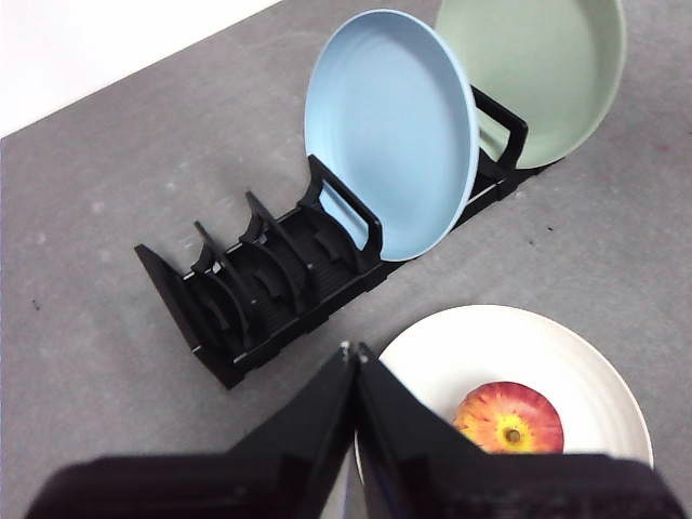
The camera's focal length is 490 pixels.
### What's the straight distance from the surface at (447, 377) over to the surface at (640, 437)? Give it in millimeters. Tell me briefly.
The distance from the surface at (447, 377) to the surface at (640, 437) is 137 millimeters.

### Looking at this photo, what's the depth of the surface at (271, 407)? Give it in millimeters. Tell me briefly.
From the lens, the surface at (271, 407) is about 400 millimeters away.

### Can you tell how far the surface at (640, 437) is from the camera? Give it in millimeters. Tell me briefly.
In camera coordinates, the surface at (640, 437) has a depth of 339 millimeters.

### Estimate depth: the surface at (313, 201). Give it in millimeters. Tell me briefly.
Looking through the camera, the surface at (313, 201) is about 474 millimeters away.

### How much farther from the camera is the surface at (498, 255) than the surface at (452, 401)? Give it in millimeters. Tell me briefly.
The range offset of the surface at (498, 255) beyond the surface at (452, 401) is 70 millimeters.

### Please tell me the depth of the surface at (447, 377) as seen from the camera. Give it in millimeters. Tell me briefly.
Seen from the camera, the surface at (447, 377) lies at a depth of 392 millimeters.

